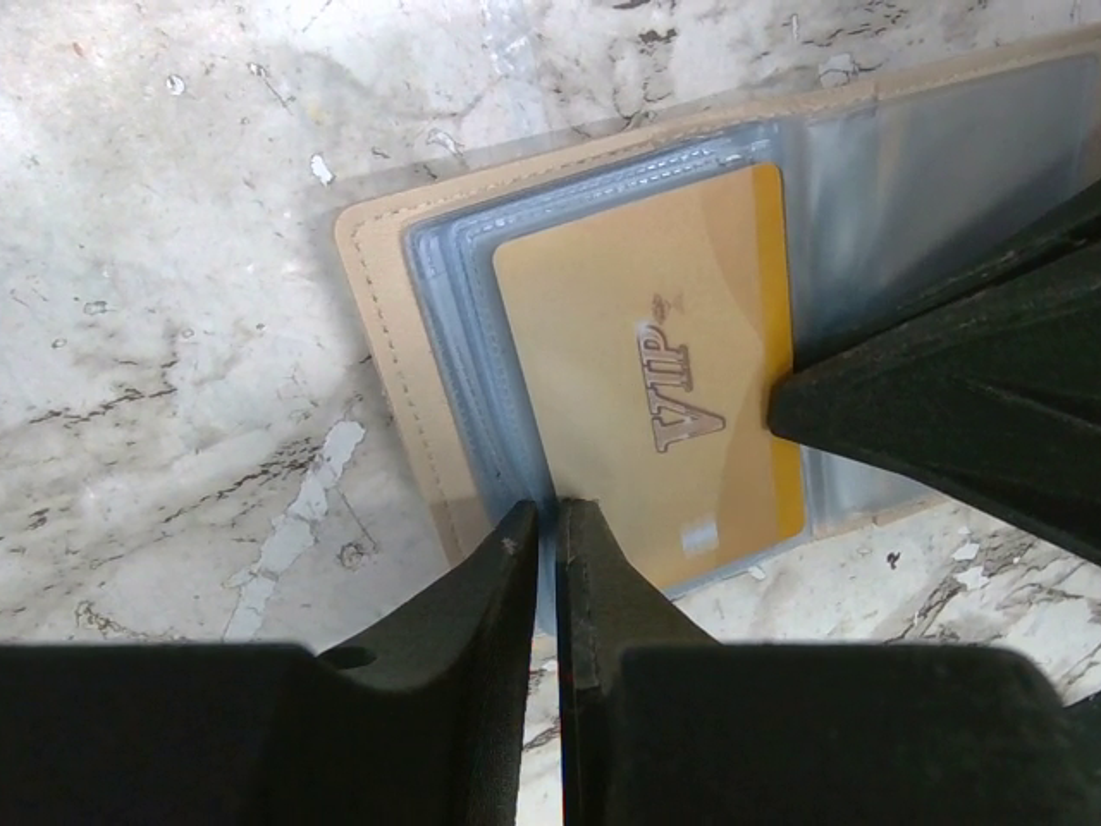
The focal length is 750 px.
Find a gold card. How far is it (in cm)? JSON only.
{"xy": [642, 288], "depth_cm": 13.8}
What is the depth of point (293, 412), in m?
0.14
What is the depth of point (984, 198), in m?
0.16
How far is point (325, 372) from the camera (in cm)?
13.7
